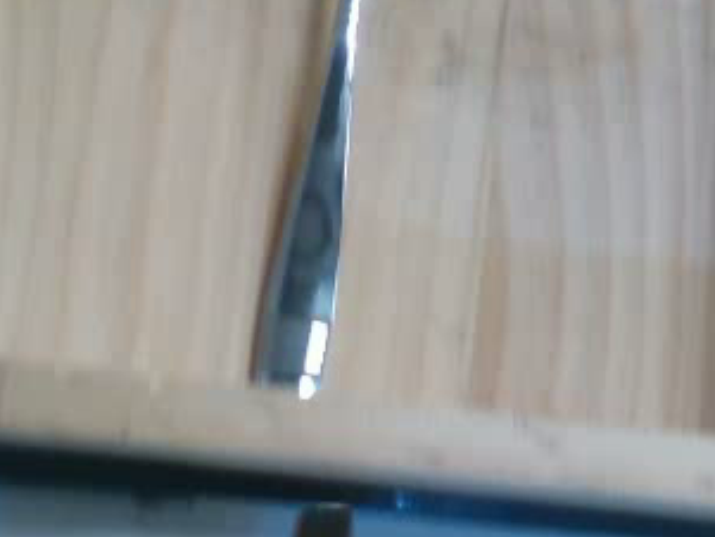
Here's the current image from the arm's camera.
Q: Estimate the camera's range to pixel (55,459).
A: approx. 33.0 cm
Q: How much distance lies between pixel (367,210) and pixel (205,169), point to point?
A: approx. 4.7 cm
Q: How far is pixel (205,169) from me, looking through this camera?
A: approx. 40.6 cm
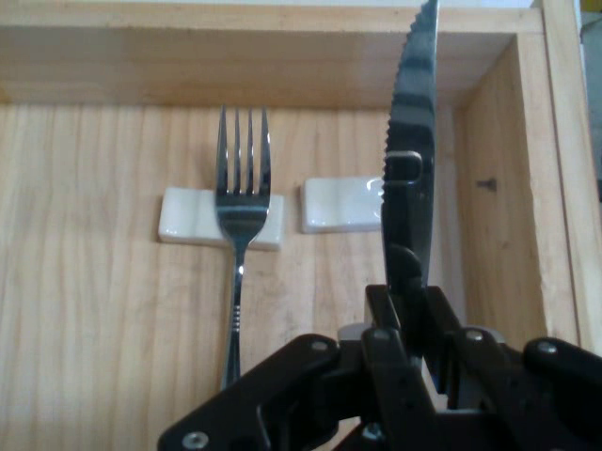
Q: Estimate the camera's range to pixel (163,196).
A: approx. 34.1 cm
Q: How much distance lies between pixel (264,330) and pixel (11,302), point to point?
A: approx. 15.0 cm
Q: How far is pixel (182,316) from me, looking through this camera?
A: approx. 34.0 cm
